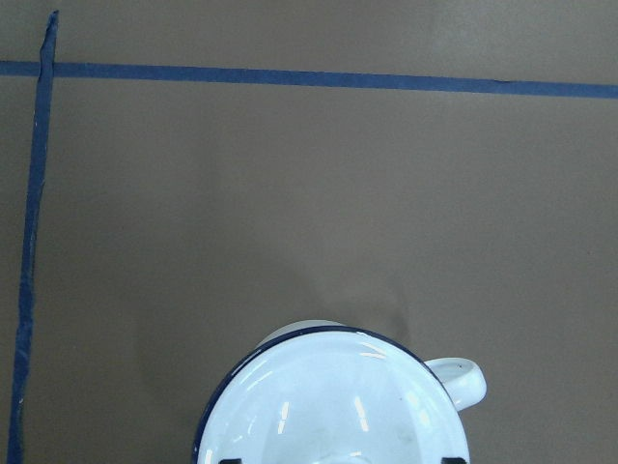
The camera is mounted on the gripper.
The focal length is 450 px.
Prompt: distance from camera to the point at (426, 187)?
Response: 294 millimetres.

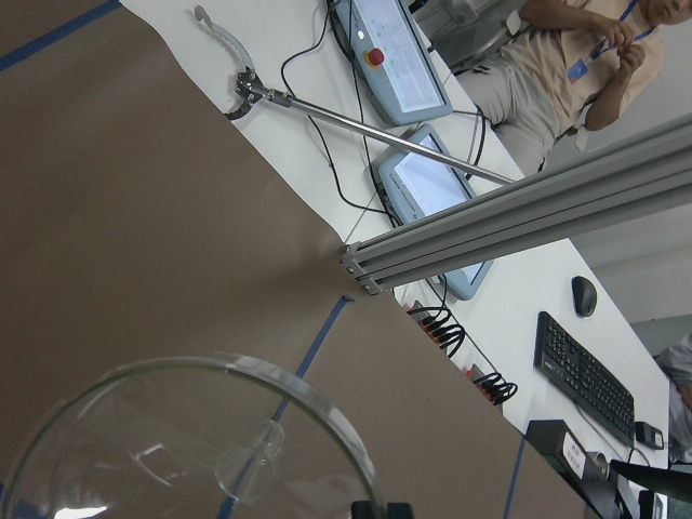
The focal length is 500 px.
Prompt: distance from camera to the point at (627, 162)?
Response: 394 millimetres.

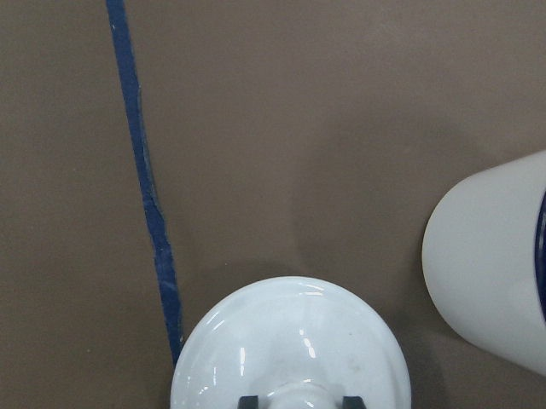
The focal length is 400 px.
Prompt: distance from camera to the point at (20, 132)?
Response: 208 millimetres.

